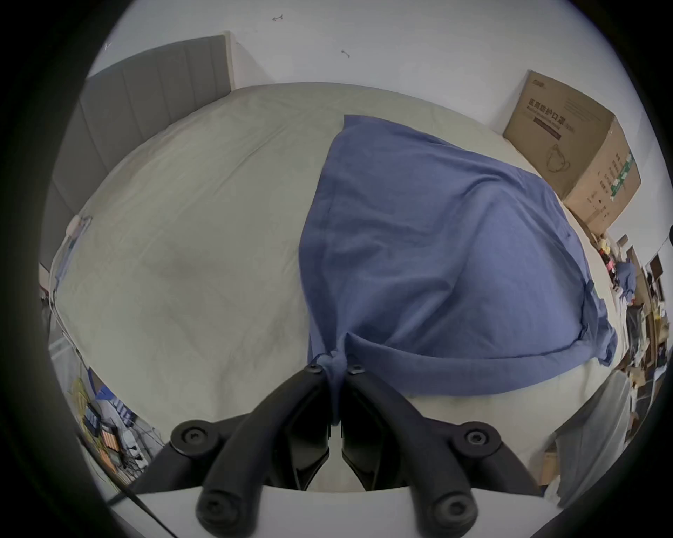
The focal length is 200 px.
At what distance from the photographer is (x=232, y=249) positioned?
0.530 feet

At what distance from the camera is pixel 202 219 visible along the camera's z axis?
178 mm

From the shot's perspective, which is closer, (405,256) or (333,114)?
(405,256)

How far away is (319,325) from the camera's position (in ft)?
0.439

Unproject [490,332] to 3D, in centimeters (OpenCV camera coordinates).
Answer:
(13.8, 5.6, 13.7)

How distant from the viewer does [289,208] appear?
0.191 meters

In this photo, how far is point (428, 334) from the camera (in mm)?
137

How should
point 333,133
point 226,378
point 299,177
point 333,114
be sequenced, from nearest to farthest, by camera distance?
point 226,378, point 299,177, point 333,133, point 333,114

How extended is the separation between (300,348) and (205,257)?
11.9 centimetres

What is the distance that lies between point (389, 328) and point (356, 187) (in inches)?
6.18

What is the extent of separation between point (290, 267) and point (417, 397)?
0.476ft

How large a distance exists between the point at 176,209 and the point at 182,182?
66 millimetres

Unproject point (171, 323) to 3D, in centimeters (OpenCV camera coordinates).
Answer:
(-13.7, 4.4, 12.3)

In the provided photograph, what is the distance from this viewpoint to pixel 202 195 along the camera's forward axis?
198 millimetres

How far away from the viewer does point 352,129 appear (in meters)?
0.293

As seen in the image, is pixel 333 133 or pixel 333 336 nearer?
pixel 333 336

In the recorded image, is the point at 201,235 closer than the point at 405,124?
Yes

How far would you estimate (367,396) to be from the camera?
67 millimetres

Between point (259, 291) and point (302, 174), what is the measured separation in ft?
0.505

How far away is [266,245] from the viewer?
167 mm

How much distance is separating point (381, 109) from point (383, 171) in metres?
0.365

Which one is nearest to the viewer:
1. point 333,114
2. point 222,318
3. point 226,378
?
point 226,378

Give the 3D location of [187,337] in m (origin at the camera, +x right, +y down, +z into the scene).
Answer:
(-0.116, 0.052, 0.120)
